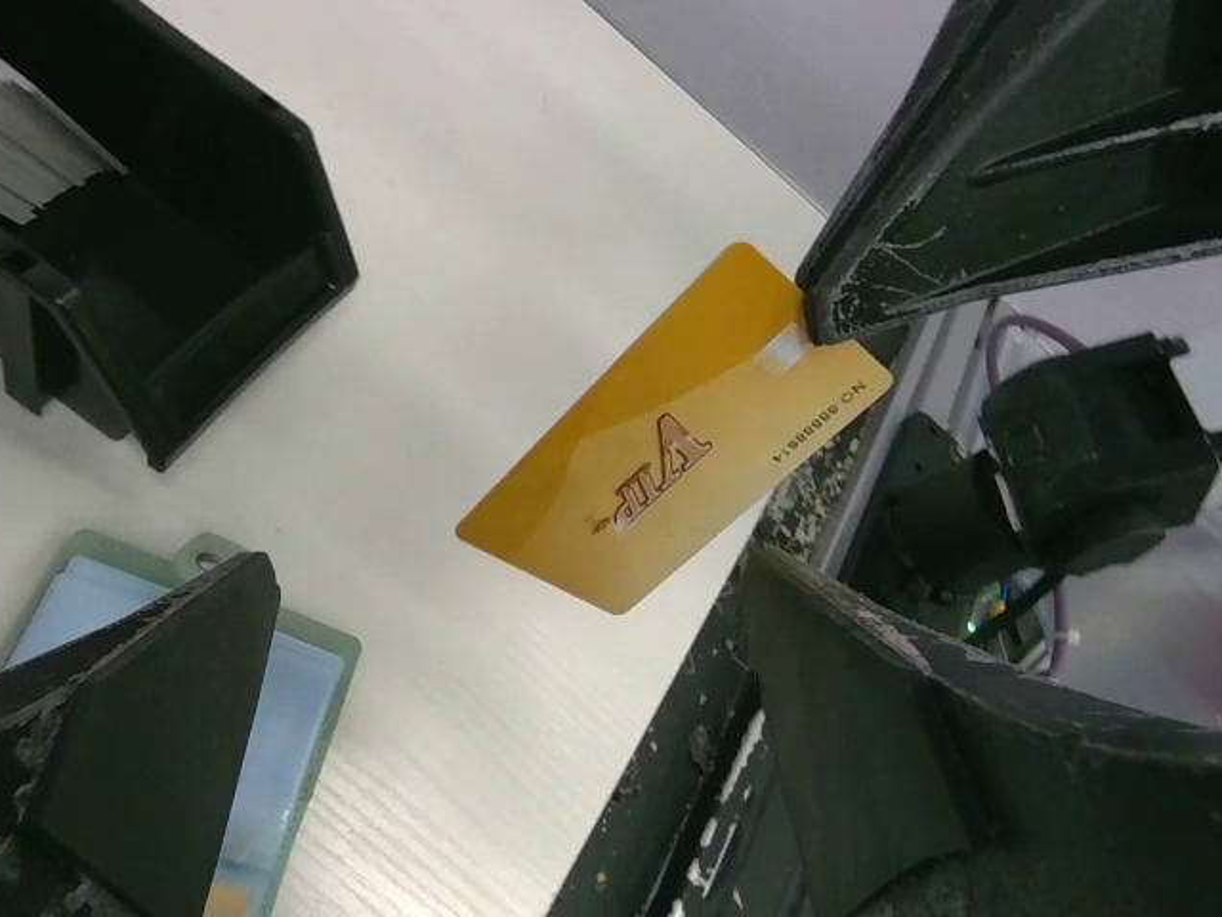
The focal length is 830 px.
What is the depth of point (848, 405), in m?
0.176
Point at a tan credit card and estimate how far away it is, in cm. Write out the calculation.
Pixel: (722, 400)
Opposite edges: (549, 581), (803, 322)
Span in pixels = √((803 − 549)² + (581 − 322)²) = 363 px
Physical span ≈ 8.0 cm
Distance from the camera = focal length × physical span / span in pixels = 830 × 8.0 / 363 = 18.3 cm
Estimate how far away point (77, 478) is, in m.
0.285
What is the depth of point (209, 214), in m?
0.345
